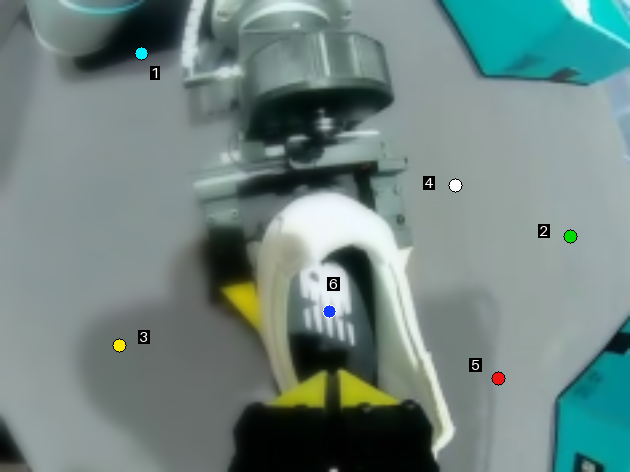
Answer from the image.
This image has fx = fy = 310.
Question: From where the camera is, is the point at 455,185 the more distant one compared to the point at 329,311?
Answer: yes

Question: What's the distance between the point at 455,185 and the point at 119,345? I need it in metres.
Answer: They're about 0.314 m apart.

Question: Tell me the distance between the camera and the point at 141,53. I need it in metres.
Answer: 0.223 m.

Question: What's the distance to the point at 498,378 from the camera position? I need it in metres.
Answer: 0.252 m.

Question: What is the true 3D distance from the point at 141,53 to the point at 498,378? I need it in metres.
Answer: That's roughly 0.466 m.

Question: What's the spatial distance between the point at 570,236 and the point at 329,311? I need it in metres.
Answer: I get 0.313 m.

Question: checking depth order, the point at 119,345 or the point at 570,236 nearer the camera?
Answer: Going with the point at 119,345.

